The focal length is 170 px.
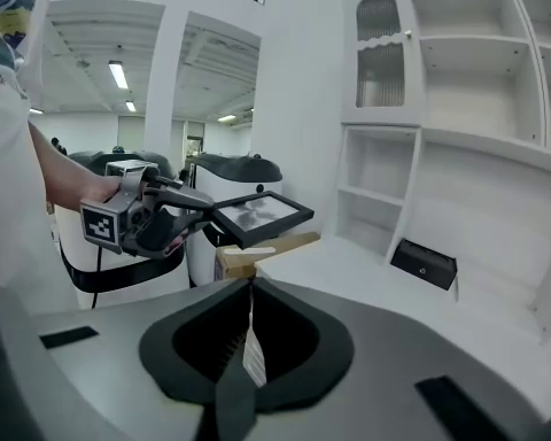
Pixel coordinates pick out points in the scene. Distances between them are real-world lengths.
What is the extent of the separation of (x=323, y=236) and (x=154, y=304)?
29.67 inches

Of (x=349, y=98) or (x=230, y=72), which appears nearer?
(x=349, y=98)

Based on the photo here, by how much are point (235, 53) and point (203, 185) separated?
2.745 meters

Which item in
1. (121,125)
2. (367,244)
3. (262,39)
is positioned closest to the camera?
(367,244)

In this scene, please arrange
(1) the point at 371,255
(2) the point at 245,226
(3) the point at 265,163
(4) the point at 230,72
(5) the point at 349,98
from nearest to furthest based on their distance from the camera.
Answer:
1. (2) the point at 245,226
2. (5) the point at 349,98
3. (1) the point at 371,255
4. (3) the point at 265,163
5. (4) the point at 230,72

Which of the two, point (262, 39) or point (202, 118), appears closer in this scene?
point (262, 39)

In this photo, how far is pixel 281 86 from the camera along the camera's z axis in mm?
1163

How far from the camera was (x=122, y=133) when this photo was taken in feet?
11.109

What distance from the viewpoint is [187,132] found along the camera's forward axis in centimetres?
368.8

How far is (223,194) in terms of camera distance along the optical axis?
85.5 cm

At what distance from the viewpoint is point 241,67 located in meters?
2.478

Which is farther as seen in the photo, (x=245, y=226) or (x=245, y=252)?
(x=245, y=252)

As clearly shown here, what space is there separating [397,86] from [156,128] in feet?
5.055

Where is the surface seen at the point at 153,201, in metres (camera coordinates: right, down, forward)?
(-0.181, -0.024, 0.220)

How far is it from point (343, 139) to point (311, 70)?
2.416ft

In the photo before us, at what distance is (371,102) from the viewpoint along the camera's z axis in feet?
1.699

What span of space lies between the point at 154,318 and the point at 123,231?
0.181 metres

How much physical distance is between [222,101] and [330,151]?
388.3 cm

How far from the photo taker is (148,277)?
1.875 feet

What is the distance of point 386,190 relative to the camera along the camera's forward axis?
73.7 centimetres

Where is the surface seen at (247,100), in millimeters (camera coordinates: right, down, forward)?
(-629, -2892, 3567)

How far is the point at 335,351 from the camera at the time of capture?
0.170 feet

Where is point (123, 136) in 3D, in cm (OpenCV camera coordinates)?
(-424.7, -228.0, 342.8)
